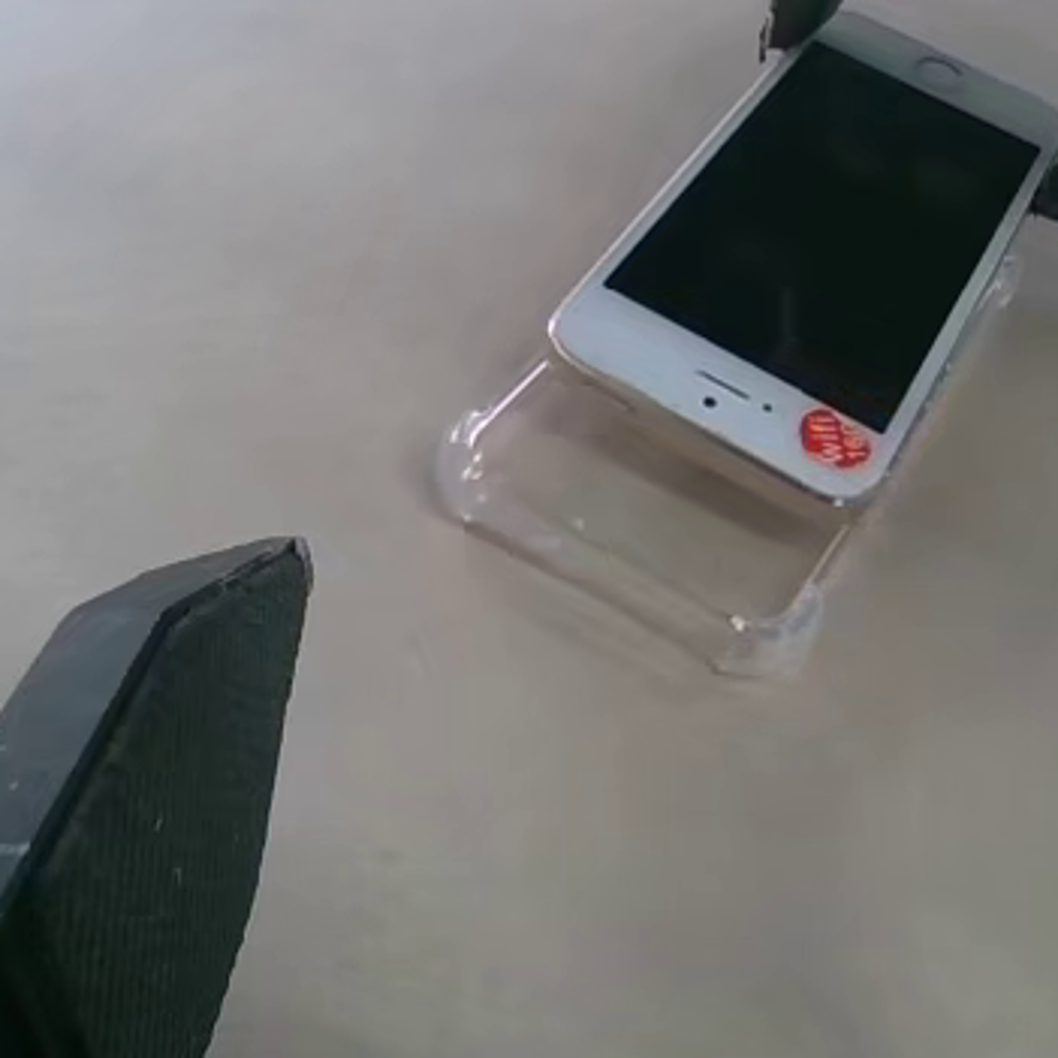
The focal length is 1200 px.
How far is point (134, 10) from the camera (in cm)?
23.2
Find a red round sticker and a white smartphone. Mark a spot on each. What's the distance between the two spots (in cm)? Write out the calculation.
Red round sticker: pixel (833, 441), depth ≈ 17.6 cm
White smartphone: pixel (785, 302), depth ≈ 19.0 cm
Gap across the image ≈ 2.4 cm
Depth gap = 19.0 − 17.6 = 1.4 cm
Total distance = √(gap across the image² + depth gap²) = √(2.4² + 1.4²) = 2.8 cm
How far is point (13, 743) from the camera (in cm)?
6.4
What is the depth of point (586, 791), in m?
0.142
